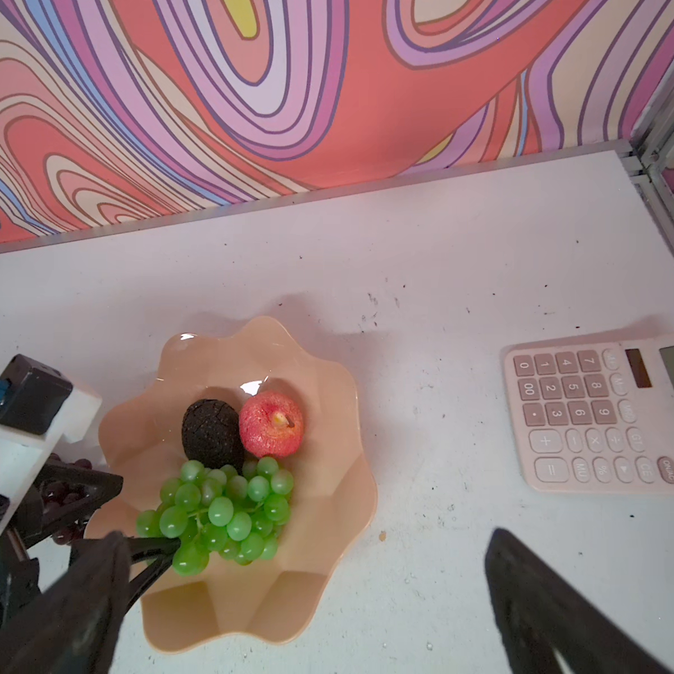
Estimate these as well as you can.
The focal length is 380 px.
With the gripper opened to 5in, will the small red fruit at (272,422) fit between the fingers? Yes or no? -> Yes
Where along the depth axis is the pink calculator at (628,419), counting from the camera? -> Roughly 13in
